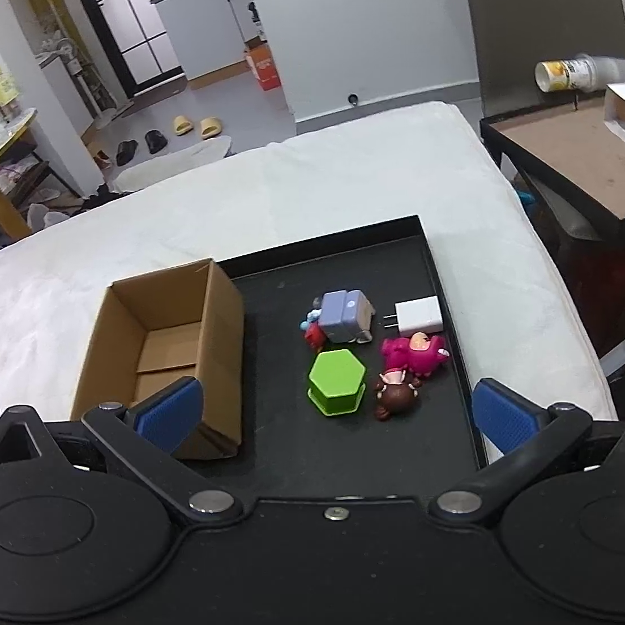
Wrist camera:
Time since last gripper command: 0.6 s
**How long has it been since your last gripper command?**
It has been 0.6 s since my last gripper command.

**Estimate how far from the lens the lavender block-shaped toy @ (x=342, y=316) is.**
Approximately 43.0 centimetres.

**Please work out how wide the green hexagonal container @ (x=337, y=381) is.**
Approximately 5.2 centimetres.

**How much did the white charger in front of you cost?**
Can't tell from the photo

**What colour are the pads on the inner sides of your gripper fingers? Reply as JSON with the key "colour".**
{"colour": "blue"}

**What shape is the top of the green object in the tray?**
A hexagon

